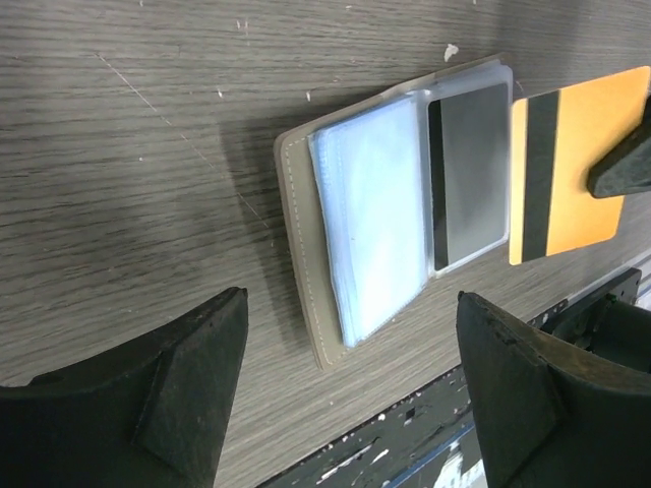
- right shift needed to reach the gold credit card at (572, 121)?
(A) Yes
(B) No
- (A) Yes
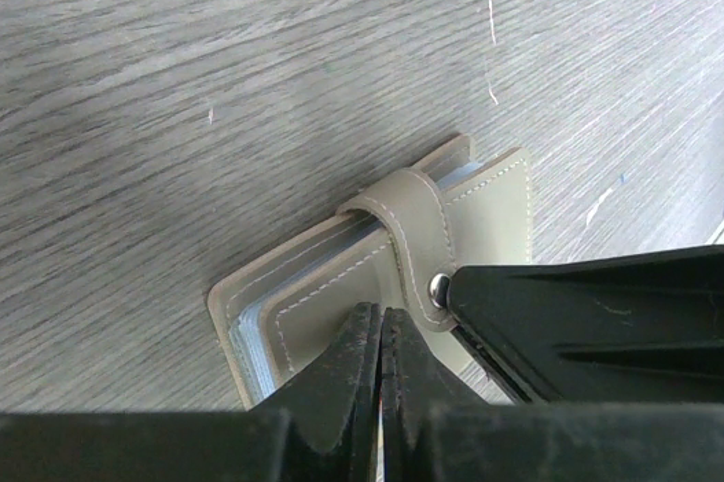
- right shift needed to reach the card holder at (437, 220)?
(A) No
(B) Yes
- (B) Yes
